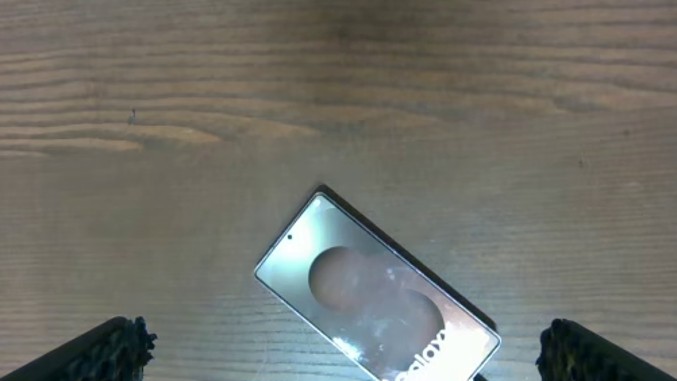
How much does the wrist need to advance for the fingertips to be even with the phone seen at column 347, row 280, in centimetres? 17 cm from the fingertips.
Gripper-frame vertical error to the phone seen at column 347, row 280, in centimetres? Go 12 cm down.
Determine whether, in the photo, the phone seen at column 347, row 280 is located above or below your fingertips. The phone seen at column 347, row 280 appears above the fingertips in the photo.
